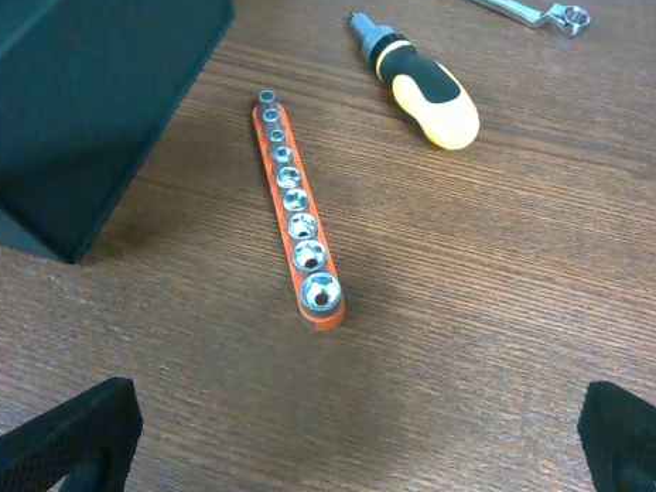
| the screwdriver seen at (430,95) span across | 0.025 m. |
| which farther the silver wrench seen at (566,16) or the screwdriver seen at (430,95) | The silver wrench. |
